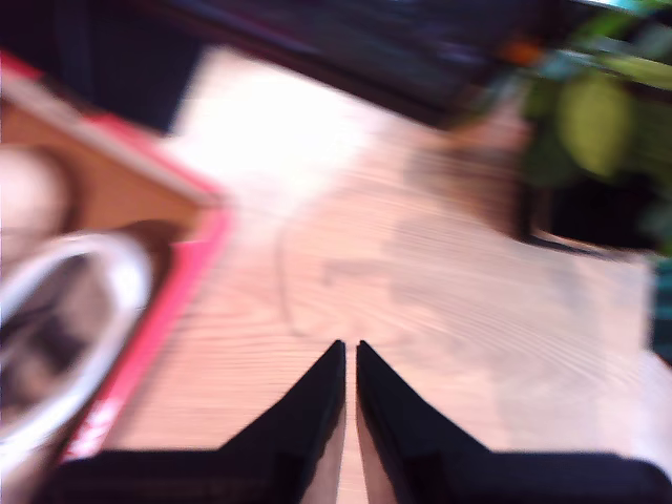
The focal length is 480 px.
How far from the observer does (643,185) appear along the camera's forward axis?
0.421 meters

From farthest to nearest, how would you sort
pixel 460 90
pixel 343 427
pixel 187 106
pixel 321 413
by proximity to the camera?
pixel 187 106, pixel 460 90, pixel 343 427, pixel 321 413

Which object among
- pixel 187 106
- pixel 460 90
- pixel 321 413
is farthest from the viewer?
pixel 187 106

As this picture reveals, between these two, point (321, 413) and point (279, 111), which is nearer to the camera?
point (321, 413)

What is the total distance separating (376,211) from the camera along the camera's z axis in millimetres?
412

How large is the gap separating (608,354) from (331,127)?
0.319 metres

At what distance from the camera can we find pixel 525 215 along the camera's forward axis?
1.351 ft

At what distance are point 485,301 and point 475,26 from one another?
0.248 meters

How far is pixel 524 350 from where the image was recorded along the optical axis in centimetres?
41.7

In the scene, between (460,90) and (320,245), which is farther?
(320,245)

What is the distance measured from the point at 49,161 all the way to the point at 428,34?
301mm

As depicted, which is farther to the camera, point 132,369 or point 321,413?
point 132,369

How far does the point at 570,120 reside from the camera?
0.892ft

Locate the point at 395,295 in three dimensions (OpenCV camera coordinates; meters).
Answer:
(0.045, 0.037, 0.404)

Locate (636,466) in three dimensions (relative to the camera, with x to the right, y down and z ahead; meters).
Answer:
(0.034, 0.025, 0.055)

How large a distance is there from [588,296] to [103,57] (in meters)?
0.461

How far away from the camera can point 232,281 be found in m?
0.383

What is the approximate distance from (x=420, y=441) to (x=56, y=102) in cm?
29.4

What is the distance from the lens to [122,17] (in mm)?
392

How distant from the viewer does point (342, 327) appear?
39.3cm

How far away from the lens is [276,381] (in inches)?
14.87

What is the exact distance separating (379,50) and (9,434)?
1.002 ft

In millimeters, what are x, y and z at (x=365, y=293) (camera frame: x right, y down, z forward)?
(20, 35, 400)
